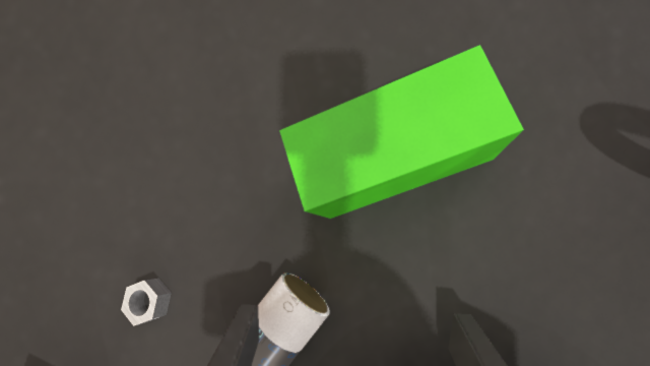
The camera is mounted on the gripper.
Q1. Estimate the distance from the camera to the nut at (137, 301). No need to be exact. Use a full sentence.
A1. Measured from the camera, the nut at (137, 301) is 17cm away.

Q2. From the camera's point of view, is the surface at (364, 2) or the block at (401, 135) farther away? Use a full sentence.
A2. Measured from the camera, the farther of the block at (401, 135) and the surface at (364, 2) is the surface at (364, 2).

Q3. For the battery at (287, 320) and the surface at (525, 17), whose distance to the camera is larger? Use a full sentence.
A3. Out of the battery at (287, 320) and the surface at (525, 17), the one further from the camera is the surface at (525, 17).

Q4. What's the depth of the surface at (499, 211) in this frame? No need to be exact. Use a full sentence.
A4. In this image, the depth of the surface at (499, 211) is roughly 14cm.

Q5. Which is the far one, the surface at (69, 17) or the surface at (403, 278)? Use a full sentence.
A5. Comparing the surface at (69, 17) with the surface at (403, 278), the object at greater depth is the surface at (69, 17).

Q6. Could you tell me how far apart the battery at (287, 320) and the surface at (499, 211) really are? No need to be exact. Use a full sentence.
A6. The straight-line distance between the battery at (287, 320) and the surface at (499, 211) is 10cm.

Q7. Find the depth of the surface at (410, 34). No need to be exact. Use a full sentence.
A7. Relative to the camera, the surface at (410, 34) sits at a depth of 16cm.

